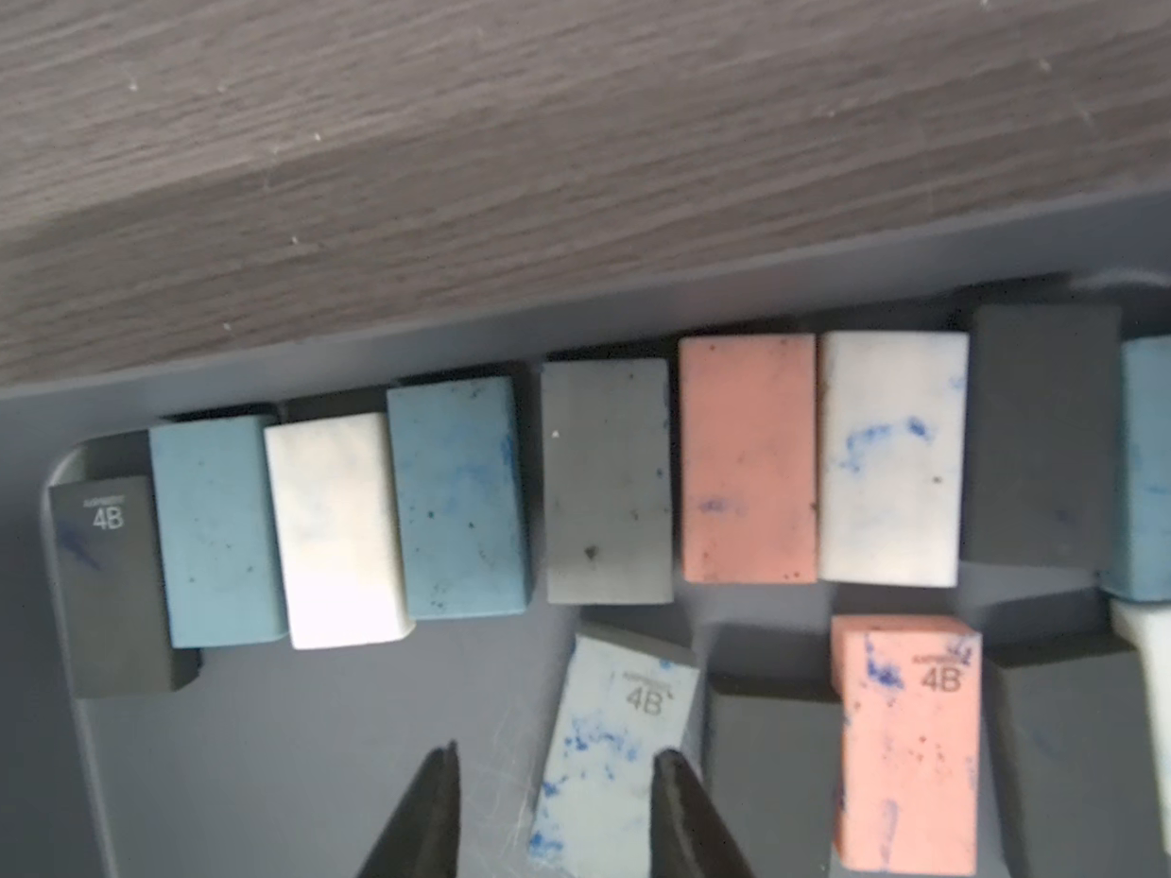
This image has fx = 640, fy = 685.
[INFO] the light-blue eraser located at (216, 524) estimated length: 4.4 cm
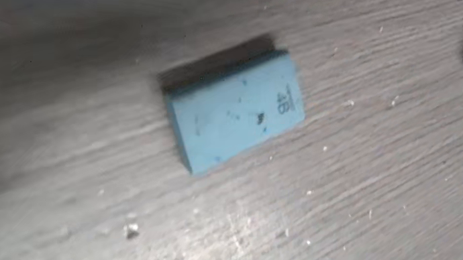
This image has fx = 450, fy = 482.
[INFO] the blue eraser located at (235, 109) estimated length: 4.5 cm
